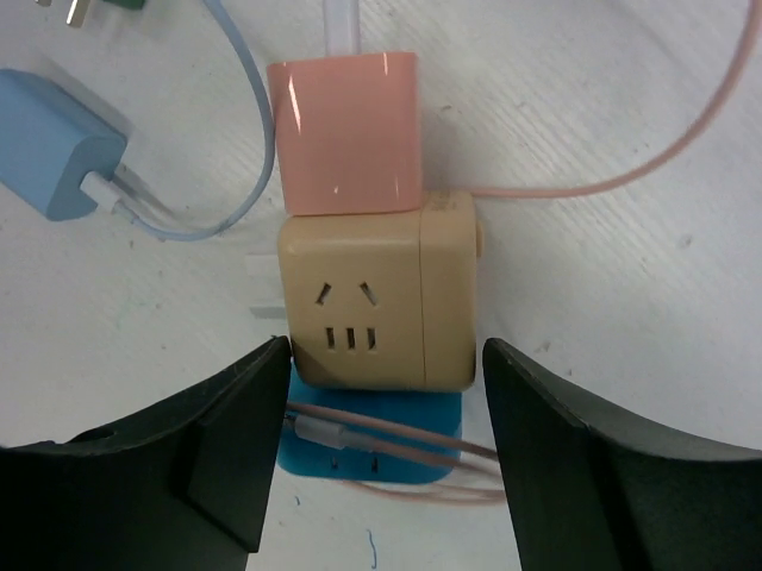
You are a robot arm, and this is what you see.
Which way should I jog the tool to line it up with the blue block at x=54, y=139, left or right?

left

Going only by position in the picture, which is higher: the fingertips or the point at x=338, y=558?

The fingertips.

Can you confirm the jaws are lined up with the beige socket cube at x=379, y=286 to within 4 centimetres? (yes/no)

Yes.

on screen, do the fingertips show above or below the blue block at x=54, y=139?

Below.

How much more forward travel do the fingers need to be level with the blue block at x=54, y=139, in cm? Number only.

7.3

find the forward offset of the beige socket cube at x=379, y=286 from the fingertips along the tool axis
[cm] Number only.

0.5

